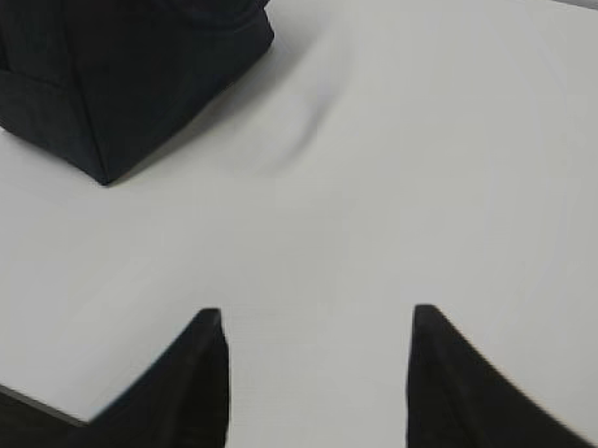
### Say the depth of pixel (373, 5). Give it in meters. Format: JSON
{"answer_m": 0.639}

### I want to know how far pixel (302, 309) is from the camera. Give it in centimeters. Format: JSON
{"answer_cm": 40.9}

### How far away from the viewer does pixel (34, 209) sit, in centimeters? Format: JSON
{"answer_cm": 46.6}

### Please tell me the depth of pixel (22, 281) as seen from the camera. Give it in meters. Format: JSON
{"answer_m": 0.426}

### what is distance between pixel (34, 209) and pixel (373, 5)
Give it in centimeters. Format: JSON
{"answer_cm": 37.9}

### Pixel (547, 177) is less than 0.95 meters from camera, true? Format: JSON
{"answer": true}

